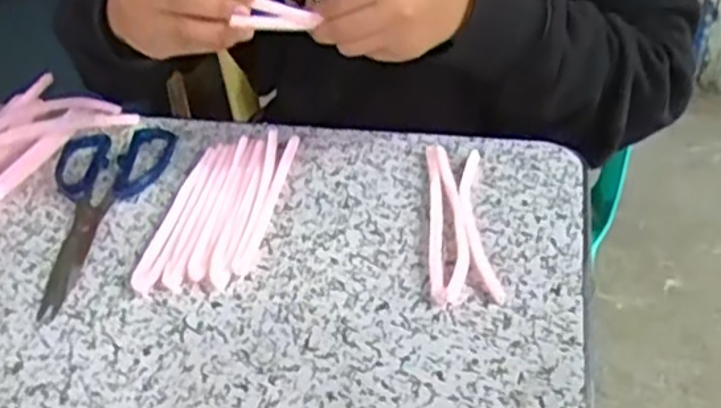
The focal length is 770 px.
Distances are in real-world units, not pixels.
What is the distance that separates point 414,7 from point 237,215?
0.554 feet

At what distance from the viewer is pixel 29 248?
481 mm

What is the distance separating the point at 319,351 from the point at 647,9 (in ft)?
1.19

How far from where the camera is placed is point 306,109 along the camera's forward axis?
0.65 metres

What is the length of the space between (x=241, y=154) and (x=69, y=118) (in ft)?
0.48

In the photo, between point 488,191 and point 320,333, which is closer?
point 320,333

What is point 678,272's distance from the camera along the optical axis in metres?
1.37

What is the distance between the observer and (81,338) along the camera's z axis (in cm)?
41.8

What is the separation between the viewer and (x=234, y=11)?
45.8 cm

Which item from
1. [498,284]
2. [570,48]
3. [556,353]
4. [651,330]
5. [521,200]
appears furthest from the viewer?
[651,330]

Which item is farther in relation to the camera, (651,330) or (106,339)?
(651,330)

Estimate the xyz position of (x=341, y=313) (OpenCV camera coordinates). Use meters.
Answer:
(-0.010, 0.060, 0.421)

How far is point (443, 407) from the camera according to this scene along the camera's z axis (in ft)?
1.21

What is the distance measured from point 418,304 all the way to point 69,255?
216 millimetres

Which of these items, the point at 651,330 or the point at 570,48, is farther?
the point at 651,330

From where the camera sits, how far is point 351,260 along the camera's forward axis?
45.5cm

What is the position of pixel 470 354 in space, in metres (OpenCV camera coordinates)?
(0.056, 0.076, 0.393)

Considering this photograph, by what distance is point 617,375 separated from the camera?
47.08 inches

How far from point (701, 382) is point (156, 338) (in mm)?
1022

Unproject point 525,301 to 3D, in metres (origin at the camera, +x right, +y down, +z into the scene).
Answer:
(0.090, 0.053, 0.419)

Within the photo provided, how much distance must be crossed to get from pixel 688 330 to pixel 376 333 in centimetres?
103.9

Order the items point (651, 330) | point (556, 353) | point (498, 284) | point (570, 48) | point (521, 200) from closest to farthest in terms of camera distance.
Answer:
point (556, 353), point (498, 284), point (521, 200), point (570, 48), point (651, 330)

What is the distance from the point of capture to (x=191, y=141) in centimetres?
56.8
